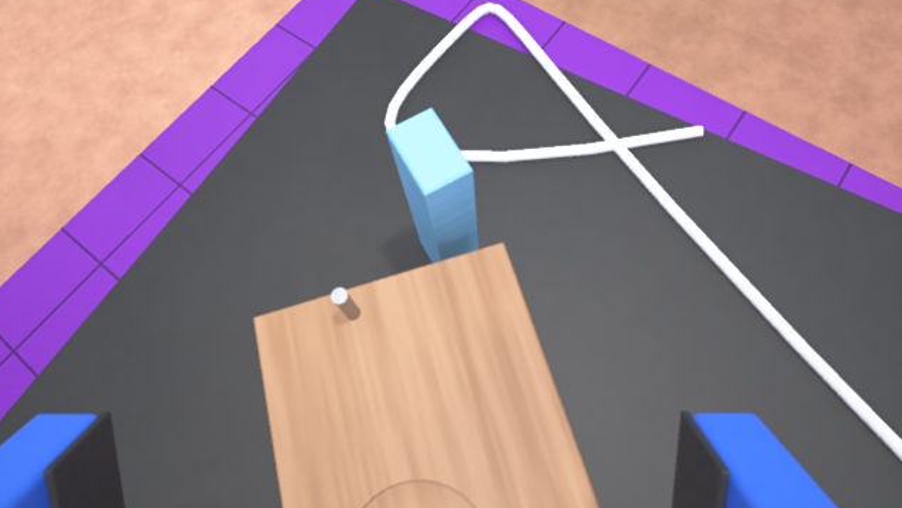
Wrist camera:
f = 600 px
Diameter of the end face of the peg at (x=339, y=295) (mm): 4mm
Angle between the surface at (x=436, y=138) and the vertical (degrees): 90°
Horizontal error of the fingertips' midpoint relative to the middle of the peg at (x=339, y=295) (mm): 50mm
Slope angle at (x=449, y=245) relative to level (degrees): 90°
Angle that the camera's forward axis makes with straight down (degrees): 21°
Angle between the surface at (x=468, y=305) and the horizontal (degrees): 0°
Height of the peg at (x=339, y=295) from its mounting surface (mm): 18mm
